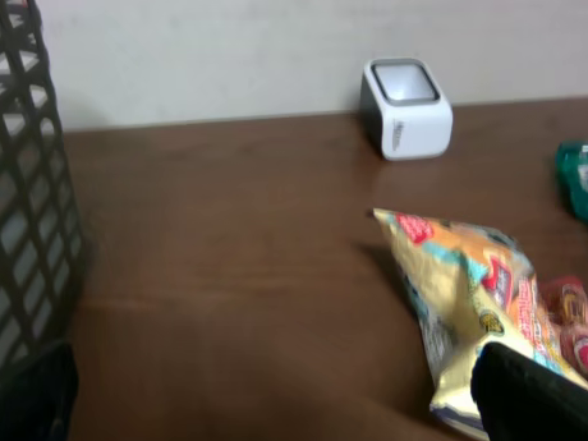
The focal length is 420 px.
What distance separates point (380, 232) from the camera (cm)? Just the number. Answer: 40.2
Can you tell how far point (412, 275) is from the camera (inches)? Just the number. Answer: 11.5
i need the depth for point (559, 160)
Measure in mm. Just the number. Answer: 483
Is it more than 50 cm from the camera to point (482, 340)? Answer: no
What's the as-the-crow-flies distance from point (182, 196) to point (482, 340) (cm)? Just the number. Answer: 32.5
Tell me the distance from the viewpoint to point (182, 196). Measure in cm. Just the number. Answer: 44.1
